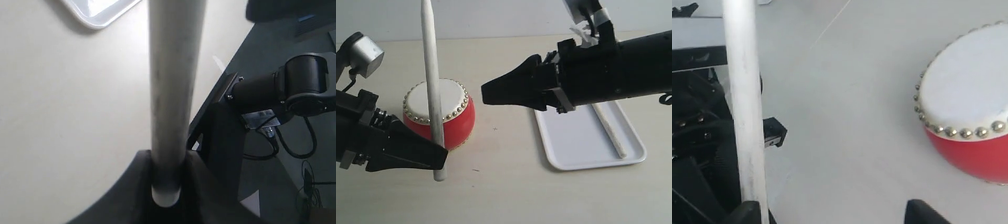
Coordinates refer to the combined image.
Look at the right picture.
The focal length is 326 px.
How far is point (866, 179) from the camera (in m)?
0.437
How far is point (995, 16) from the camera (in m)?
0.437
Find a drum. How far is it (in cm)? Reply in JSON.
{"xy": [986, 92], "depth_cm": 24.7}
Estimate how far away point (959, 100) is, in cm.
26.2
